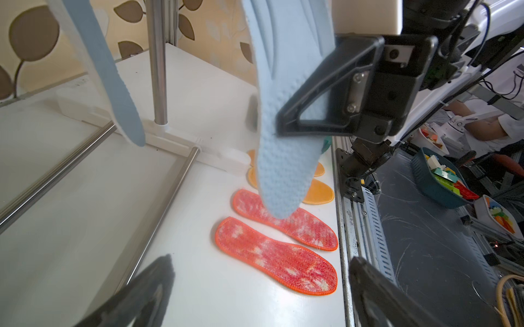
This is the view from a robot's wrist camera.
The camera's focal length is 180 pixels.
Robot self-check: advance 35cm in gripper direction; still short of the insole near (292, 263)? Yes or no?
No
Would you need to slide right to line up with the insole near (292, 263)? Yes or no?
Yes
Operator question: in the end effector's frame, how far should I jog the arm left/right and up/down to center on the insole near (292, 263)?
5.6cm to the right, 21.6cm down
